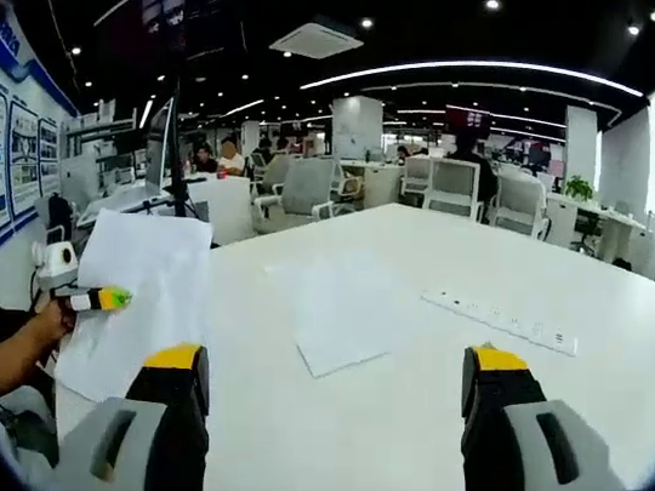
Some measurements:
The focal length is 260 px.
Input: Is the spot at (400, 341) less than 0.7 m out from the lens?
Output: yes
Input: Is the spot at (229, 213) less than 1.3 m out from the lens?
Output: no
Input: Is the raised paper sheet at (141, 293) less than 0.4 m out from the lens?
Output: yes
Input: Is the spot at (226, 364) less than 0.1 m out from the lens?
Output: no
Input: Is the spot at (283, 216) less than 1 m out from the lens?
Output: no
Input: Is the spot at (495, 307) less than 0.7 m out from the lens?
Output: yes
